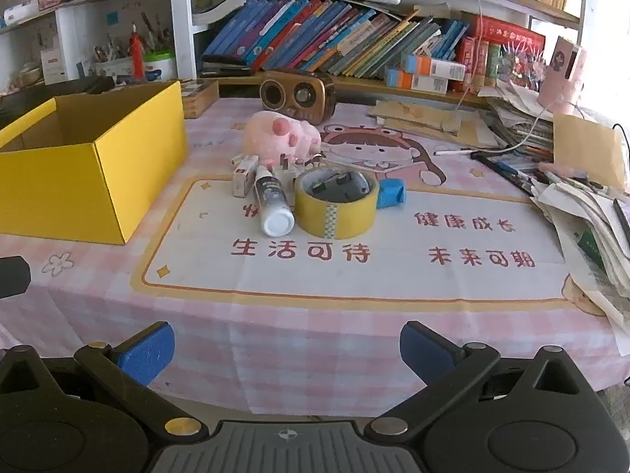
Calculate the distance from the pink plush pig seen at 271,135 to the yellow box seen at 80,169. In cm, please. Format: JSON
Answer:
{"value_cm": 23.0}
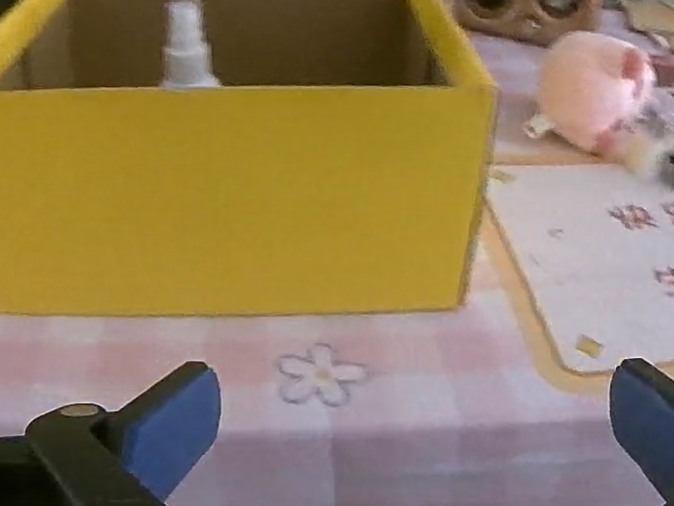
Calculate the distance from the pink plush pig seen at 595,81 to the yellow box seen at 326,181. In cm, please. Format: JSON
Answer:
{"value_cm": 25.1}
